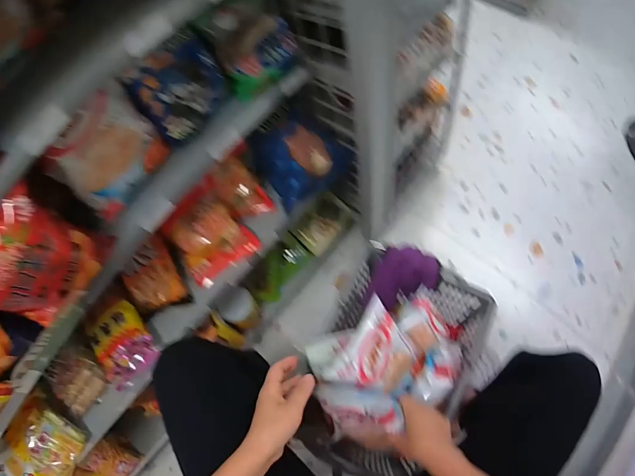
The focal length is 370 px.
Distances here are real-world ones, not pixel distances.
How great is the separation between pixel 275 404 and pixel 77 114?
17.36 inches

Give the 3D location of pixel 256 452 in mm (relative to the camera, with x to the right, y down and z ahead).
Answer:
(-65, 243, 364)

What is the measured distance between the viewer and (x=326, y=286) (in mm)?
1035

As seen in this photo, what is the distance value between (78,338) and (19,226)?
36.5cm

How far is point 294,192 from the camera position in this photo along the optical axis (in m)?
0.695

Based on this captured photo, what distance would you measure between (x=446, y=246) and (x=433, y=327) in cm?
36.8

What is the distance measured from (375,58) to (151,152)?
349 millimetres

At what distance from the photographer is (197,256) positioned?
65.2cm

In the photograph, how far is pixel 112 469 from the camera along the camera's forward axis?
65.3cm

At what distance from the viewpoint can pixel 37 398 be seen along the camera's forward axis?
0.495 metres

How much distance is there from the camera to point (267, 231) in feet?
2.324

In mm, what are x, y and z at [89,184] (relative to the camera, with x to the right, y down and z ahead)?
(-308, -79, 433)

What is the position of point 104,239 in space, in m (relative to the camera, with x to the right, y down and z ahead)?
(-0.307, -0.002, 0.474)

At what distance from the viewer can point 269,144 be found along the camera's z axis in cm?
65.5

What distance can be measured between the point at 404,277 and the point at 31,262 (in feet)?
2.252

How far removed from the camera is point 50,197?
0.428 meters

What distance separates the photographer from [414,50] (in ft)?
1.868
